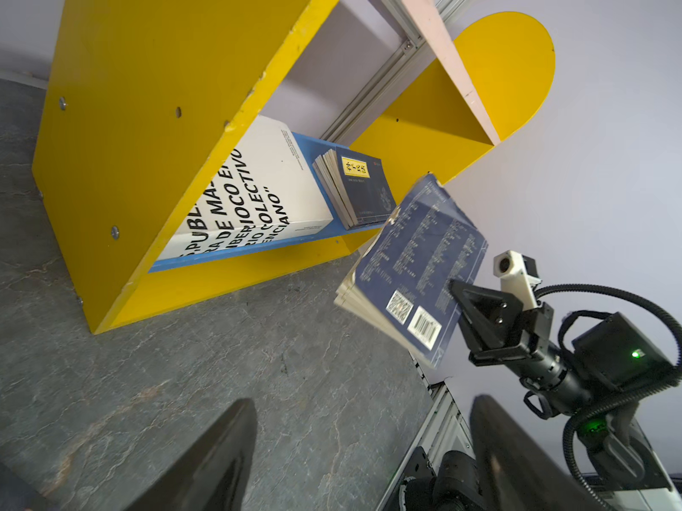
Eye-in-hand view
Question: Can you tell how much farther the camera is from pixel column 639, row 61 than from pixel column 453, row 307?
a) 1.0 inches
b) 6.6 inches
c) 1.9 inches
d) 3.5 inches
Answer: b

Question: Can you tell how much farther the camera is from pixel column 472, row 337 than from pixel column 220, row 433?
a) 18.7 inches
b) 35.3 inches
c) 9.9 inches
d) 66.7 inches
Answer: c

Question: Estimate the true distance between pixel column 61, row 293 and pixel column 220, row 433.
a) 20.3 inches
b) 14.2 inches
Answer: b

Question: Between pixel column 639, row 61 and pixel column 472, row 337, what's the distance?
a) 23.5 inches
b) 15.6 inches
Answer: a

